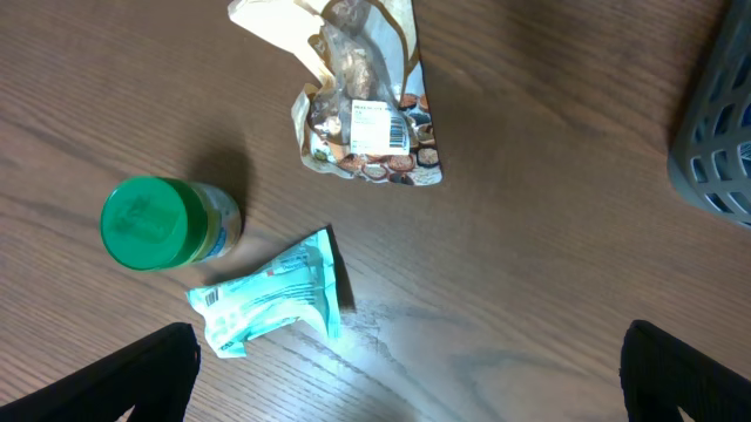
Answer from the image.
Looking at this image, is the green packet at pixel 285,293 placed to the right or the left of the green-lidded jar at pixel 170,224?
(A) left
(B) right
(B)
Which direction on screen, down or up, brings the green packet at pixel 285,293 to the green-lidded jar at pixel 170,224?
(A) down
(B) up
(B)
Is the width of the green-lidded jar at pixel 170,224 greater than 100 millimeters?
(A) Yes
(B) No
(B)
